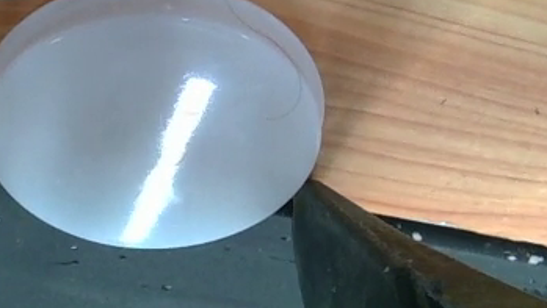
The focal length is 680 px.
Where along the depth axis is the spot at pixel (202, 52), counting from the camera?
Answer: Estimated at 111 mm.
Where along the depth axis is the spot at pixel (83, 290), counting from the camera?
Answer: Estimated at 172 mm.
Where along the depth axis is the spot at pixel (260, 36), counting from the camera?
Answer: Estimated at 112 mm.
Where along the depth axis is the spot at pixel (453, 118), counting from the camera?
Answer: Estimated at 141 mm.
